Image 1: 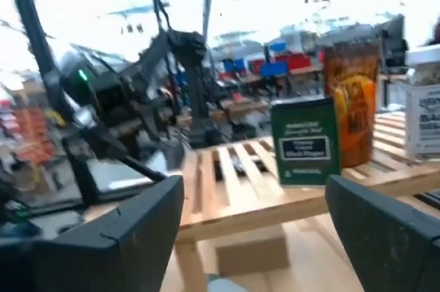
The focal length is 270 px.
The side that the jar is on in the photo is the right.
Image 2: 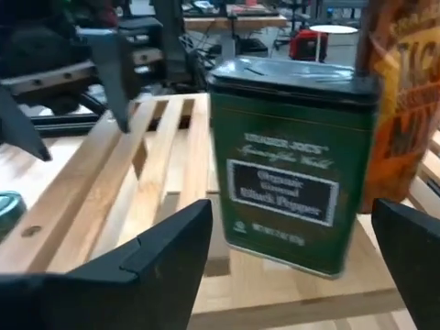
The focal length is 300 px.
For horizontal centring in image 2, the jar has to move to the right.
